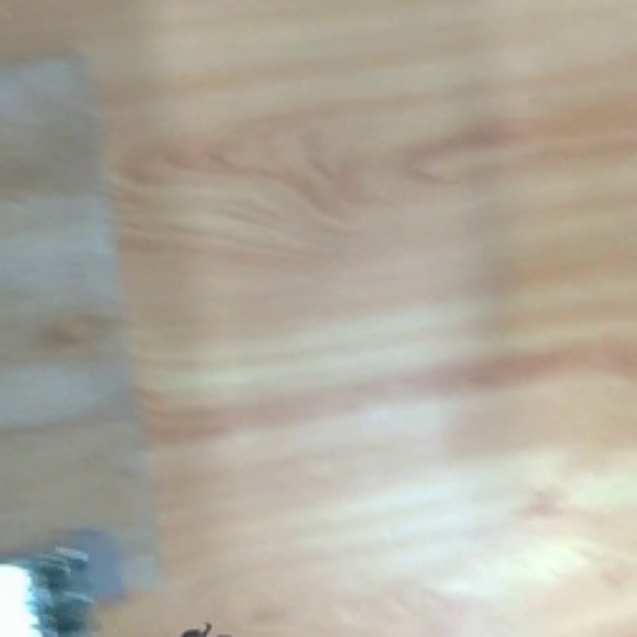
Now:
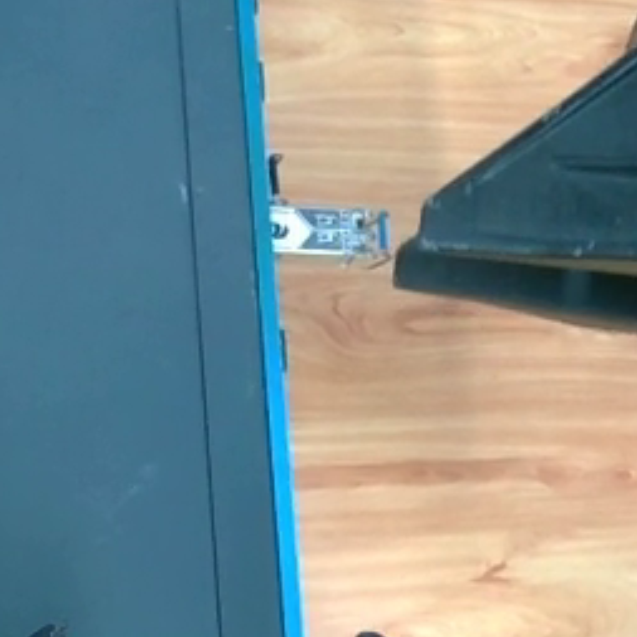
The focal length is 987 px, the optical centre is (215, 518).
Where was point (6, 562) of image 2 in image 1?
out of view
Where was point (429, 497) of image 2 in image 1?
[456, 414]
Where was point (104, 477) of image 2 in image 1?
out of view
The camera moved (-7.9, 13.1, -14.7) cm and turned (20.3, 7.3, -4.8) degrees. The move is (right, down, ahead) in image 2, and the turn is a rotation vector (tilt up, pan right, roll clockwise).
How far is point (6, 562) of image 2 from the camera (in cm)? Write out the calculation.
Match in image 1: out of view, so can't triangulate
Depth by eye ≈ 22.4 cm
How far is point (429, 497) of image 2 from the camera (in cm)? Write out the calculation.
Match in image 1: (456, 414)
Lens distortion: small
Without the rotation = (456, 414) rotated by (-20.3, -7.3, 4.8) degrees = (323, 783)
Disparity in y = 783 - 497 = 286 px
Pixels from centre = 783 - 518 = 265 px
Depth = (focal length * move down - pixels from centre * move ahead) / disparity = (987 * 13.1 - 265 * (-14.7)) / 286 = (12929.7 - (-3895.5)) / 286 = 16825.2 / 286 = 58.8 cm
